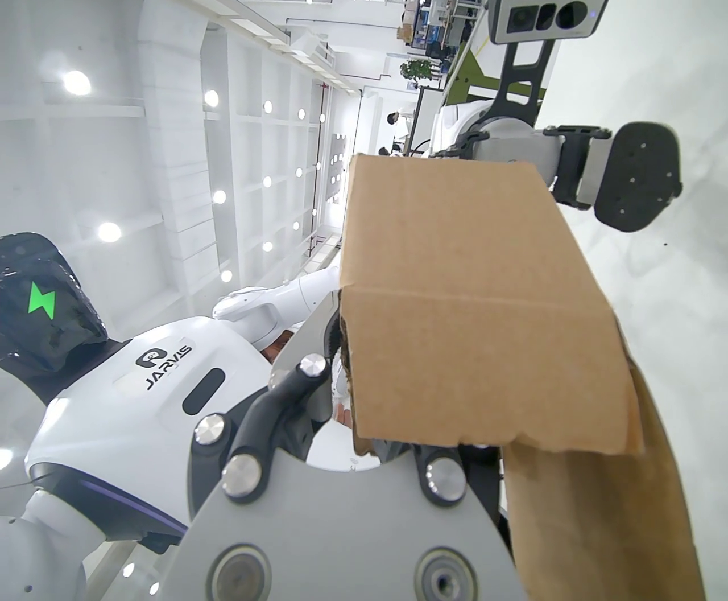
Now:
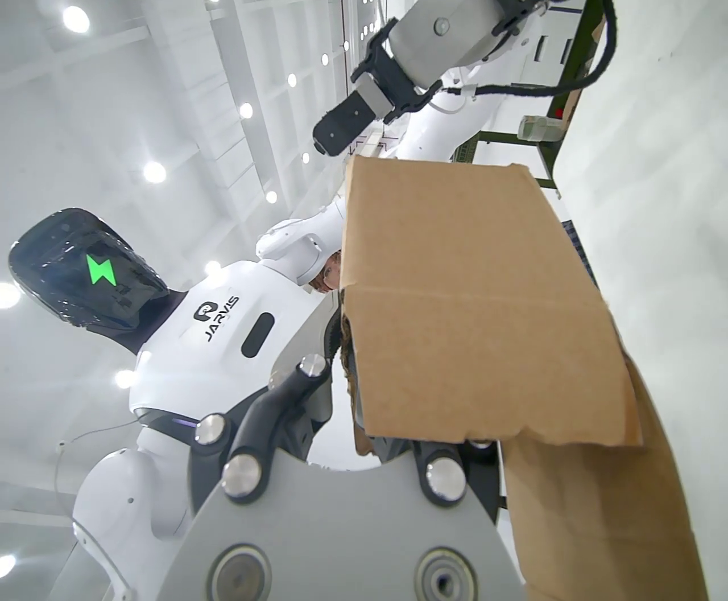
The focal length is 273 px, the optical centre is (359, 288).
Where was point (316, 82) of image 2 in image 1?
[289, 187]
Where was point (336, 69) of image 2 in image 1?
[308, 182]
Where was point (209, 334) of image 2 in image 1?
[150, 382]
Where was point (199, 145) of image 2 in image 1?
[164, 217]
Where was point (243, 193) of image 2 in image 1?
[197, 268]
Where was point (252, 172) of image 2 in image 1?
[212, 250]
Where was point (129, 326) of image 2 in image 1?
[51, 368]
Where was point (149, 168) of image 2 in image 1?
[104, 228]
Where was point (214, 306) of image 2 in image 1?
[162, 353]
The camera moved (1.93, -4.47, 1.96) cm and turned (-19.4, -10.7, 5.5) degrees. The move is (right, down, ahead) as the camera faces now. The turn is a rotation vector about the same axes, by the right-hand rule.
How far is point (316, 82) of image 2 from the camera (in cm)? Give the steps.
Match in image 1: (289, 187)
Lens distortion: too large to triangulate
Estimated depth ~ 512.1 cm
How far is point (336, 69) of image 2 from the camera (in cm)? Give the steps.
Match in image 1: (308, 182)
Lens distortion: too large to triangulate
Estimated depth ~ 550.5 cm
